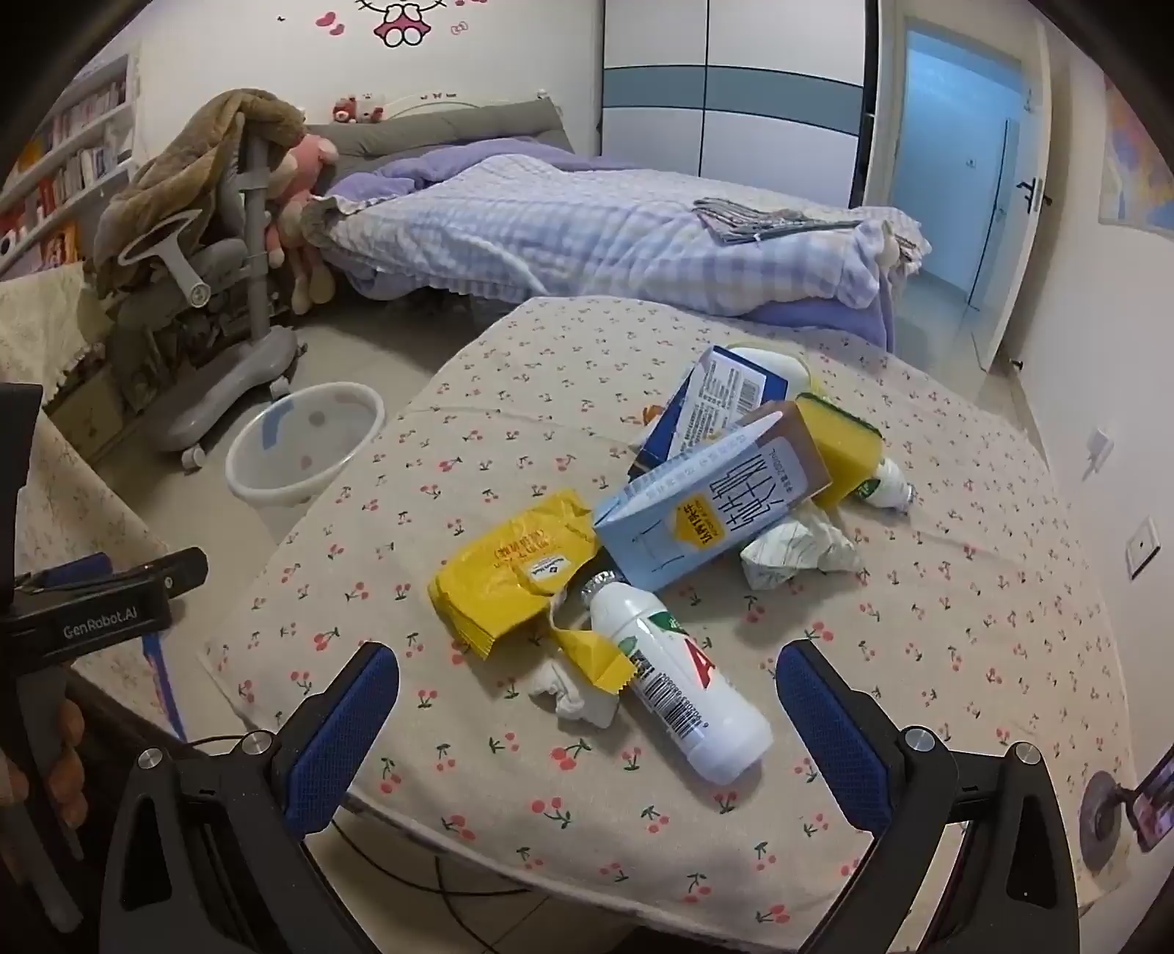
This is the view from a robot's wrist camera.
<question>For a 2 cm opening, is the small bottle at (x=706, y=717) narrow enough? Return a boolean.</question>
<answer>False</answer>
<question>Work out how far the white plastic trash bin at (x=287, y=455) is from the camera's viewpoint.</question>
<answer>45.6 cm.</answer>
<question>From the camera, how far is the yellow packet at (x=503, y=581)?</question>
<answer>23.4 cm.</answer>
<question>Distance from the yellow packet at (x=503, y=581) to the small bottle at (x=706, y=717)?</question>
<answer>12.4 cm.</answer>
